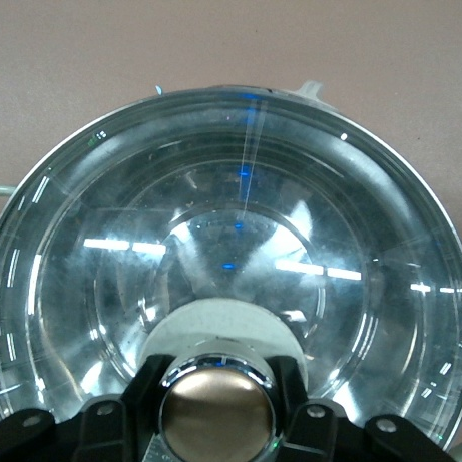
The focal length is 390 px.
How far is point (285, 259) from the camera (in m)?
0.200
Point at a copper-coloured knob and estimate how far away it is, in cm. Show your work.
Pixel: (214, 415)
Endpoints: (160, 419), (273, 419)
Size in the image = 273 - 160 = 113 px
Real size ≈ 3.8 cm
Distance = focal length · real size / size in the image = 390 · 3.8 / 113 = 13.1 cm
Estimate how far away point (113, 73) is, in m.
0.301
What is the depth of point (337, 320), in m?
0.203
